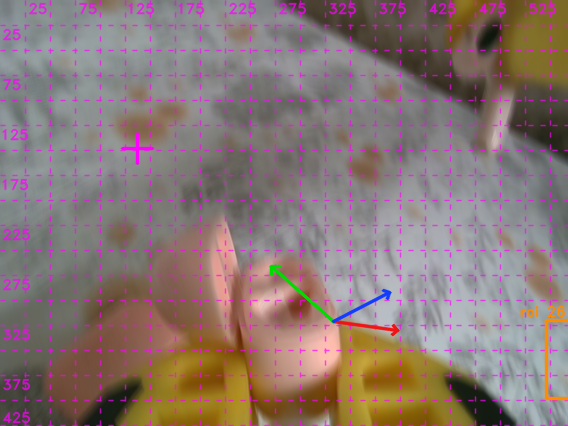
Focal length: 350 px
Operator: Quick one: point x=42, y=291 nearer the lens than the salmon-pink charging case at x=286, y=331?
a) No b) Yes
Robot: a
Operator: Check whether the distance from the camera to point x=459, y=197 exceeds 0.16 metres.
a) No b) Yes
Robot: b
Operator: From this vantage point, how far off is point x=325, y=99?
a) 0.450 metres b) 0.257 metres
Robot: a
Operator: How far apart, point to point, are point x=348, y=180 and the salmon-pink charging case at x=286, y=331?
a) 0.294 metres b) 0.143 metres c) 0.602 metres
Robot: a
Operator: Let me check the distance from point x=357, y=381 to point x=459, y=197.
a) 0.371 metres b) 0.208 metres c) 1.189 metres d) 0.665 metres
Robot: a
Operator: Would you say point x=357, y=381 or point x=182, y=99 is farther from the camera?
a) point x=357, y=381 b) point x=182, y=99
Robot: b
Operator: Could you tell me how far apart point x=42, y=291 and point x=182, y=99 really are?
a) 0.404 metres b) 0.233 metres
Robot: b
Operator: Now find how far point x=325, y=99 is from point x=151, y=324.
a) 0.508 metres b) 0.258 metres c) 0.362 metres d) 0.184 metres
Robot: c
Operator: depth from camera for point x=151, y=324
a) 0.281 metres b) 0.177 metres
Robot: b
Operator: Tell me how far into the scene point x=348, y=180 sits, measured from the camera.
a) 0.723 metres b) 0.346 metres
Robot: b
